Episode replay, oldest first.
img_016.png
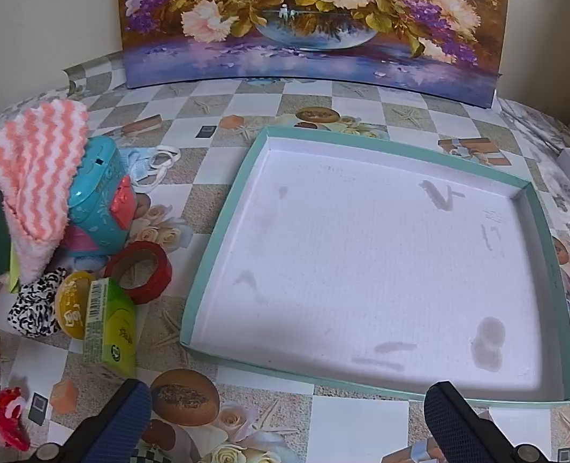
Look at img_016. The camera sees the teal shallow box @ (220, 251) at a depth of 25 centimeters.
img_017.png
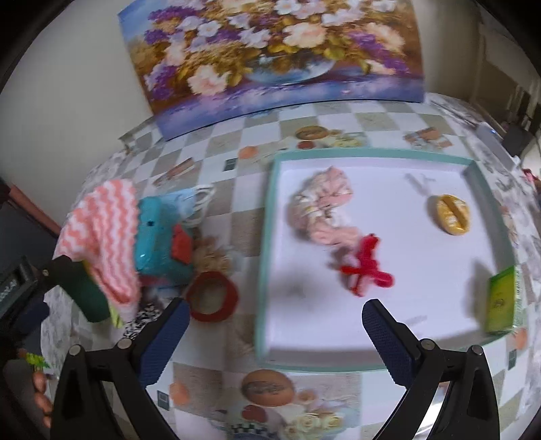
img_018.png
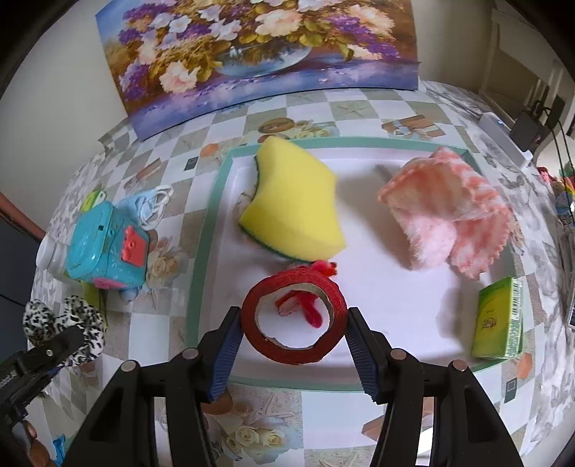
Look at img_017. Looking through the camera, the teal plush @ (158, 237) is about 17 centimeters away.
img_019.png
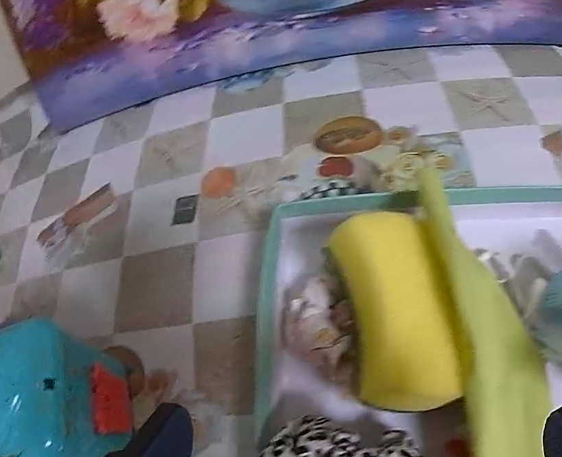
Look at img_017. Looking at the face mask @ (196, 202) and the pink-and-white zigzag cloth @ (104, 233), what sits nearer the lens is the pink-and-white zigzag cloth.
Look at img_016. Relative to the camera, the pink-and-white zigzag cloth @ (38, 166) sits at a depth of 20 centimeters.
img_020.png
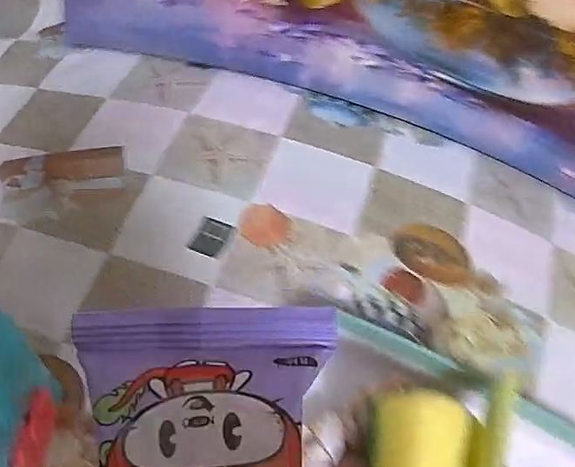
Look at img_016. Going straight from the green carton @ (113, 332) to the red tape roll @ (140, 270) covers 8 centimeters.
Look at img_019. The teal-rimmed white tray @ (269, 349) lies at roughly 22 centimeters from the camera.
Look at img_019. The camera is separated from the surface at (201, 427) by 23 centimeters.
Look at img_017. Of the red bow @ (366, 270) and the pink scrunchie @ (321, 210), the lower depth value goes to the red bow.
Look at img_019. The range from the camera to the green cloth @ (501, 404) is 15 centimeters.
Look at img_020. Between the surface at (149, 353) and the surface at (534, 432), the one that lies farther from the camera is the surface at (534, 432).
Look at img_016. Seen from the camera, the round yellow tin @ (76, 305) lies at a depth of 20 centimeters.
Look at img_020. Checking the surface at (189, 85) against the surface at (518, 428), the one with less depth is the surface at (518, 428).
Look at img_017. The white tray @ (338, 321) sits 17 centimeters from the camera.
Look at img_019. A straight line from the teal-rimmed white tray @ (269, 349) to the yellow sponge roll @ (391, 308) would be 8 centimeters long.
